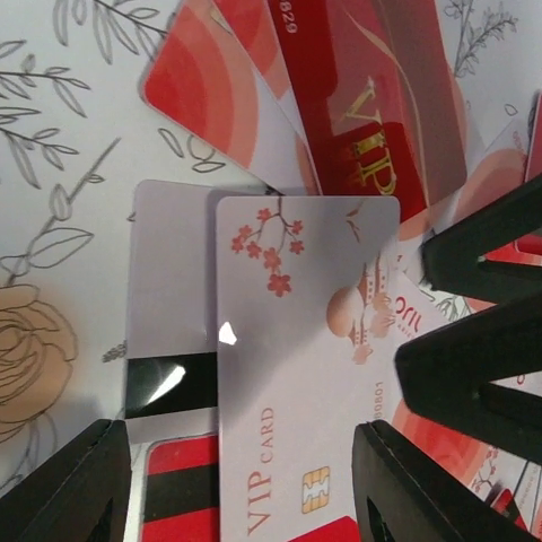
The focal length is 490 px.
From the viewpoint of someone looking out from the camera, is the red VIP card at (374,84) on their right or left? right
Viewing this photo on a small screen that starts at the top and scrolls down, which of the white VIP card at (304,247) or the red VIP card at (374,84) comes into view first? the red VIP card
